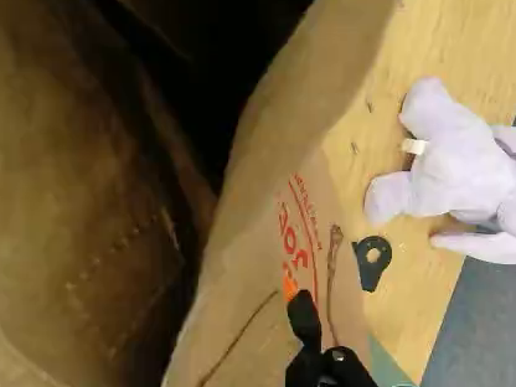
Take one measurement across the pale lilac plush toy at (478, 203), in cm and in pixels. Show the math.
Real span: about 19.9 cm
Opposite edges: (459, 252), (510, 127)
Apparent span = sqrt((510 - 459)^2 + (252 - 127)^2) = 135 px
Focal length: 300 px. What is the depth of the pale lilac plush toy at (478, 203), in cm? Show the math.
Distance from the camera = focal length * real span / apparent span = 300 * 19.9 / 135 = 44.2 cm
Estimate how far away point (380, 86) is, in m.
0.467
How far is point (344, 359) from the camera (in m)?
0.123
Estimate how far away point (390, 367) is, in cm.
47.7
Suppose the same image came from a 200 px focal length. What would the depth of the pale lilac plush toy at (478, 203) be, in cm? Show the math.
Distance from the camera = focal length * real span / apparent span = 200 * 19.9 / 135 = 29.5 cm
